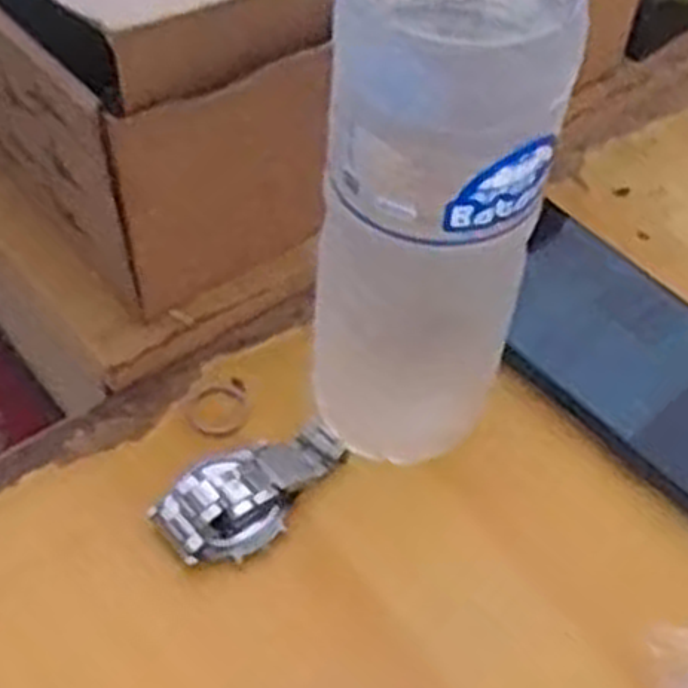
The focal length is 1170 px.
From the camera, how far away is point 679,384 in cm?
42.8

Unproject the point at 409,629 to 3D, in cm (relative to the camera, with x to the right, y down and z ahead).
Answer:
(2.2, 9.5, 38.5)

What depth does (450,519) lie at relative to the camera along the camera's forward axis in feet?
1.329

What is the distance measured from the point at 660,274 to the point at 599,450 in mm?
98

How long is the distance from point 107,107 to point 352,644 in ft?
0.613

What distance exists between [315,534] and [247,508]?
0.026m

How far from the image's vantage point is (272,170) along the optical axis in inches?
16.58

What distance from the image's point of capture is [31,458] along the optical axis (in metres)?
0.413

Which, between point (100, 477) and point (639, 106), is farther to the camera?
point (639, 106)

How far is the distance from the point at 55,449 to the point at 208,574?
7.3cm

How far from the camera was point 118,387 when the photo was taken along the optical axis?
43.2 centimetres

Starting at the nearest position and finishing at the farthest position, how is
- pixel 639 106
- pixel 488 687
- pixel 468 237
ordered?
1. pixel 468 237
2. pixel 488 687
3. pixel 639 106

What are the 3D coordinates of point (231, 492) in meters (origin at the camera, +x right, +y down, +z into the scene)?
(-0.037, 0.050, 0.390)

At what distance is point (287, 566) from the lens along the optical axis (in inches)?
15.48

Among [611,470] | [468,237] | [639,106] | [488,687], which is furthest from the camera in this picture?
[639,106]

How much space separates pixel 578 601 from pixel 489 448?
0.208ft

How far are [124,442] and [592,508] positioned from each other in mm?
167

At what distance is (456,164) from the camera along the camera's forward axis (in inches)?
11.79

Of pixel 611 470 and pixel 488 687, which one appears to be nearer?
pixel 488 687

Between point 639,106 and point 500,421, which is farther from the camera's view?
point 639,106

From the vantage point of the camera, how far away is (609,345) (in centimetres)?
43.6

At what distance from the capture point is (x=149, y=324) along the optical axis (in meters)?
0.435

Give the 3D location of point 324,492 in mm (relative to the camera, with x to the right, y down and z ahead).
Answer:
(-6, 52, 407)
